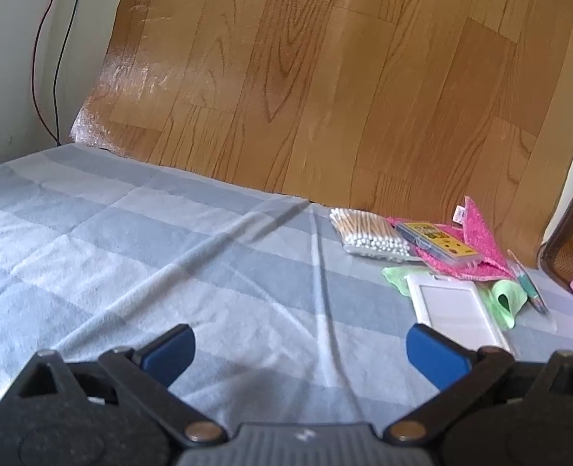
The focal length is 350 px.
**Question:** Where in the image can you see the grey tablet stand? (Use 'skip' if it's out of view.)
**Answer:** skip

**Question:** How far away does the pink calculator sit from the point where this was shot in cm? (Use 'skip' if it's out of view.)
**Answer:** skip

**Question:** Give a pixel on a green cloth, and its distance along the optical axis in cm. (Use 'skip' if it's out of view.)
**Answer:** (506,300), 27 cm

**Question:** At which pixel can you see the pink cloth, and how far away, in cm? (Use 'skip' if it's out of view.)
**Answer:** (478,238), 39 cm

